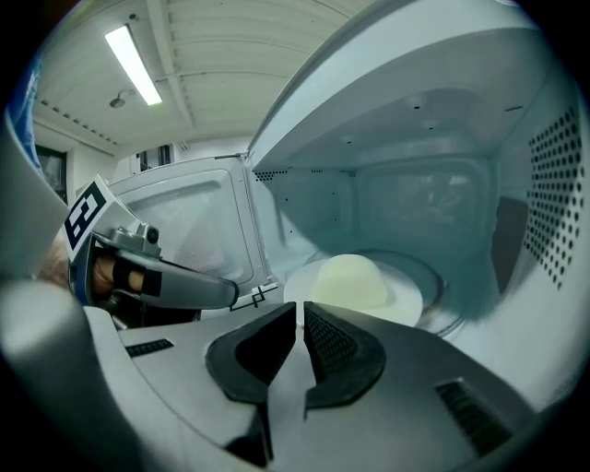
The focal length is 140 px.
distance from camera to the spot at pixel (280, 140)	11 centimetres.
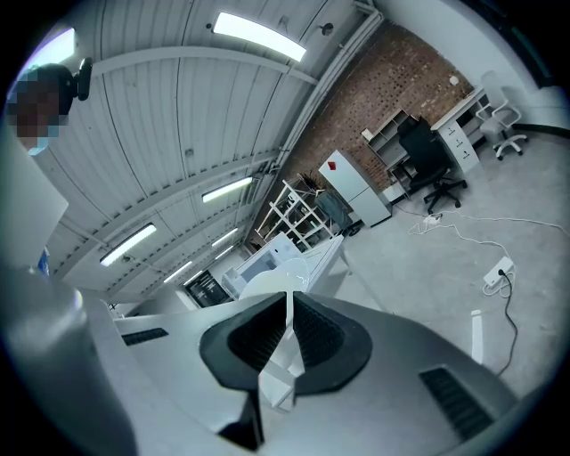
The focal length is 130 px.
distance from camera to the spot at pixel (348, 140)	229 centimetres.
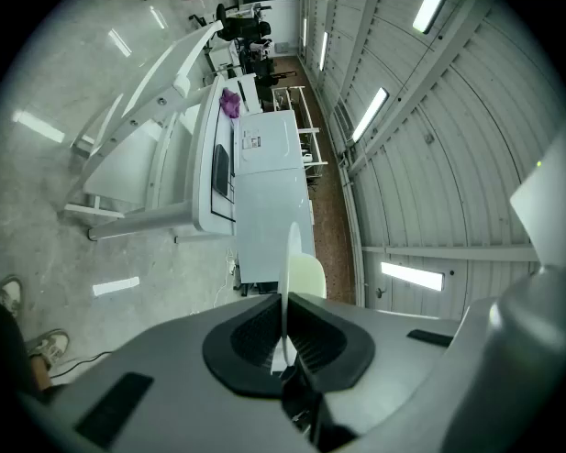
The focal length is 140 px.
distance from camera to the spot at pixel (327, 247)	337 centimetres.
